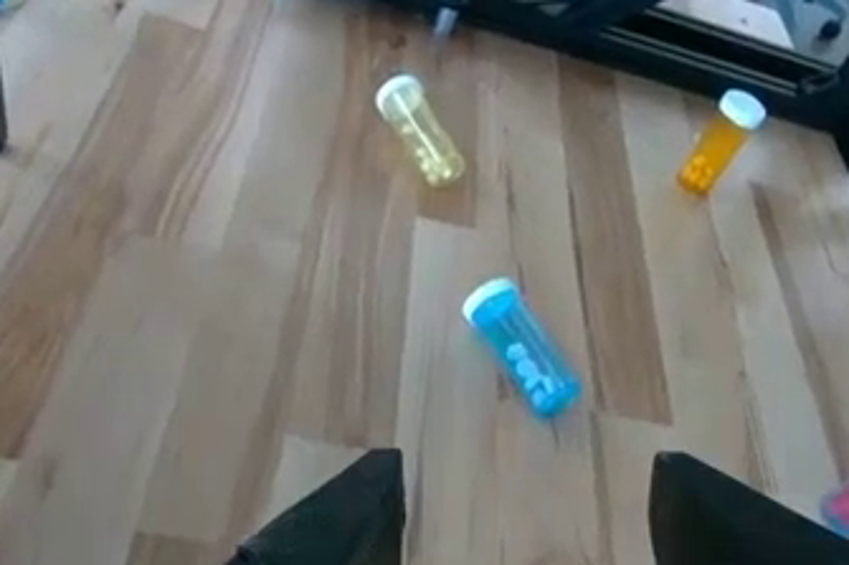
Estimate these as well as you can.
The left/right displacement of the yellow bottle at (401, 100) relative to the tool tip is five centimetres left.
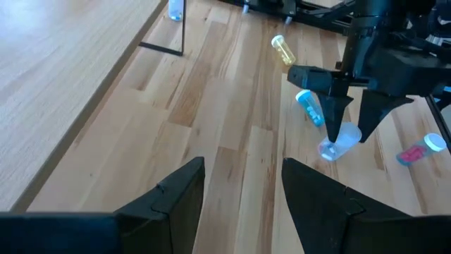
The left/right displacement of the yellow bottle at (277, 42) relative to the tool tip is nine centimetres right.
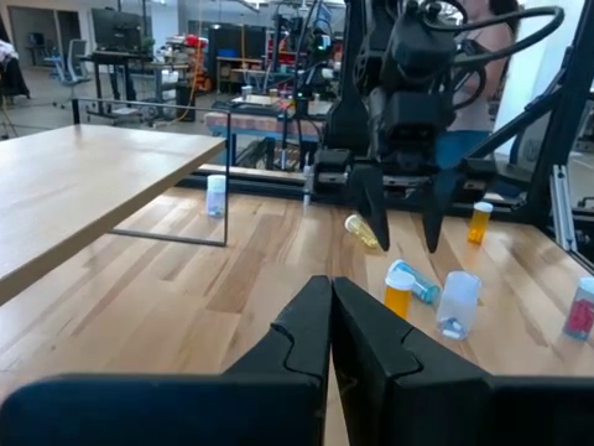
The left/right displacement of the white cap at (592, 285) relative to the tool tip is twenty-eight centimetres right.
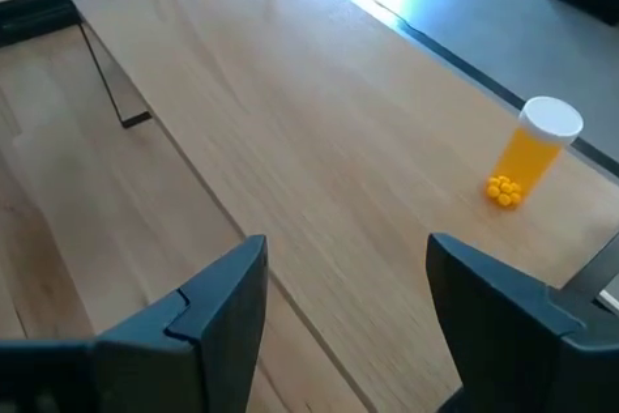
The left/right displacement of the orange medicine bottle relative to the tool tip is ten centimetres right.
